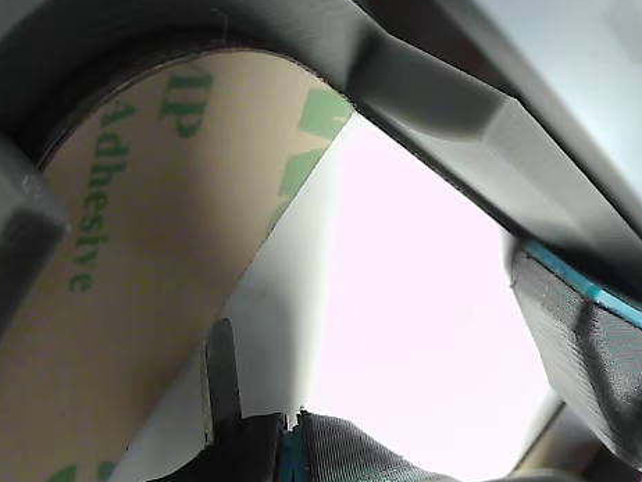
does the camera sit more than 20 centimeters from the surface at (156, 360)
no
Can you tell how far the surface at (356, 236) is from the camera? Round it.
12 centimeters
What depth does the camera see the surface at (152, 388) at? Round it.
11 centimeters
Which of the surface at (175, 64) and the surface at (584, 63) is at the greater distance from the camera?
the surface at (584, 63)
